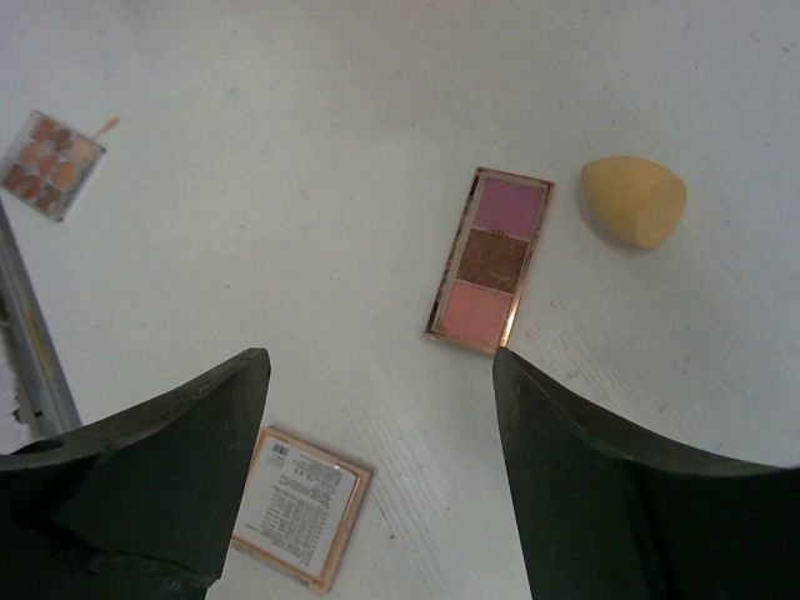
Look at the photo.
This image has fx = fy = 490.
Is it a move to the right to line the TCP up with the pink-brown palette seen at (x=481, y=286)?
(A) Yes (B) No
(A) Yes

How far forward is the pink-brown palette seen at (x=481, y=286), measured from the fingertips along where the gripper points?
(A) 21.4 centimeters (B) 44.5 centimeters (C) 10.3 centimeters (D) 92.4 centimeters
(C) 10.3 centimeters

